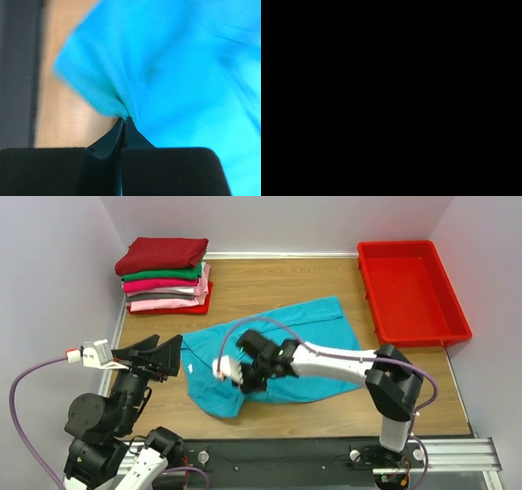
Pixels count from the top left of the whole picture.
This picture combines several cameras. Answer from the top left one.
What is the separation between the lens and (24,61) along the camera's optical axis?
183 millimetres

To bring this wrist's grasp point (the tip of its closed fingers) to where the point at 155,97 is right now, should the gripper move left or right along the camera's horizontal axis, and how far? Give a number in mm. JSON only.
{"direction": "right", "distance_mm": 33}

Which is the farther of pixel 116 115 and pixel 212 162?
pixel 116 115

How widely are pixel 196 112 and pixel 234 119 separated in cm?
4.8

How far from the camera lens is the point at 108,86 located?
0.18m

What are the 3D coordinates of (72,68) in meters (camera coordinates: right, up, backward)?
(-0.066, 0.034, -0.178)

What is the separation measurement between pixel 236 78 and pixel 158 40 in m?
0.10

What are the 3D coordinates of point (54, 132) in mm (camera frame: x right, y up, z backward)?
(-97, -43, -202)

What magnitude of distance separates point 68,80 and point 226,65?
0.18 meters

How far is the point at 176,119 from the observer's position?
19.0 centimetres

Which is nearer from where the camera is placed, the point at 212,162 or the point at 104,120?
the point at 212,162

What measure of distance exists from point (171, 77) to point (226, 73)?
0.06 meters

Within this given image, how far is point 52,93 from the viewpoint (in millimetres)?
191

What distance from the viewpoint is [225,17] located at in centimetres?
16.7

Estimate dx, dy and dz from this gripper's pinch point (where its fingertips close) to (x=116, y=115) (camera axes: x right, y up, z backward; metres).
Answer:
(-0.012, -0.001, -0.043)

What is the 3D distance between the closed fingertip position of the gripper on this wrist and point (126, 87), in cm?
4.4

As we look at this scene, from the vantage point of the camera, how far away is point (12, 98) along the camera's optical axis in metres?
0.19

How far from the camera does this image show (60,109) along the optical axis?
0.641ft

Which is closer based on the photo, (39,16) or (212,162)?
(212,162)

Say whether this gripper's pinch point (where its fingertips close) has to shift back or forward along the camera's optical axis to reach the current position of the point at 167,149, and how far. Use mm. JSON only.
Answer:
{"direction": "back", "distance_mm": 115}

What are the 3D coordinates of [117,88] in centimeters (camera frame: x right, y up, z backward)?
(-1.6, 1.1, -17.6)

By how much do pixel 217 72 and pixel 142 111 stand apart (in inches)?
3.76

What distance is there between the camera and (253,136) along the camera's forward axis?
0.19m

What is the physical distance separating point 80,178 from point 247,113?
214mm

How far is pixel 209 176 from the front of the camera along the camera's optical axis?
30 millimetres
